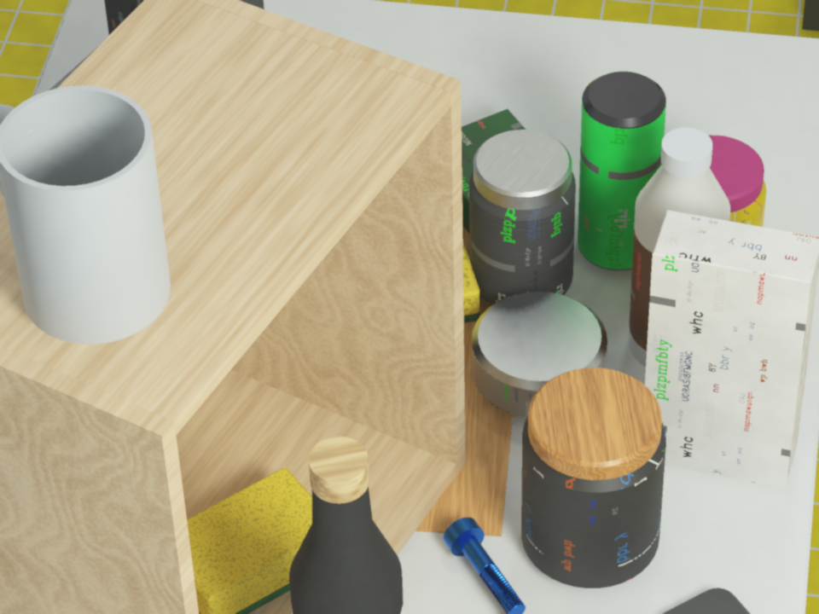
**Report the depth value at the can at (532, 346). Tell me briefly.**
Somewhere near 1.7 meters.

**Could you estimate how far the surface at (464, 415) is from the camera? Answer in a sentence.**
It's 1.6 meters away.

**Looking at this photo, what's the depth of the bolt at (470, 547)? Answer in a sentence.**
The bolt at (470, 547) sits about 1.6 meters away.

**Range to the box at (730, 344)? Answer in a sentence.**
Its depth is about 1.6 meters.

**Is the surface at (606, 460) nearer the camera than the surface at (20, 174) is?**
No

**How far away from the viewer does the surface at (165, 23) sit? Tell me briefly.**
About 1.5 meters.

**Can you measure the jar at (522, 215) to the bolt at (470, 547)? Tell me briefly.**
Close to 0.2 meters.

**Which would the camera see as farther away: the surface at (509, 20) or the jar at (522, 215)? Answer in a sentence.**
The surface at (509, 20) sits farther back.

